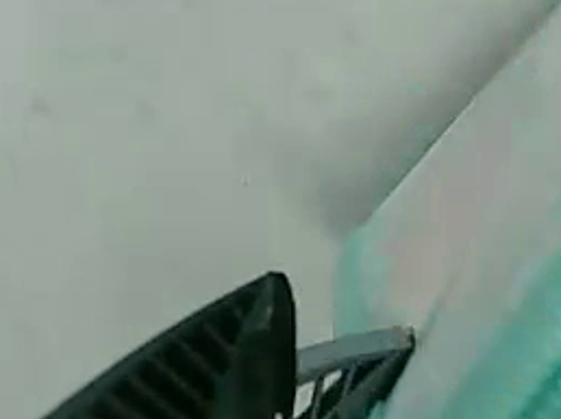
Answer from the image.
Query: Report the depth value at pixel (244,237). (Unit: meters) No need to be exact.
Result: 0.31 meters
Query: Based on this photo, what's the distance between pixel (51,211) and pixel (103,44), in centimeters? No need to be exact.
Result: 6 centimeters
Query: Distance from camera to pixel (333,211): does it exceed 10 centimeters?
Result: yes
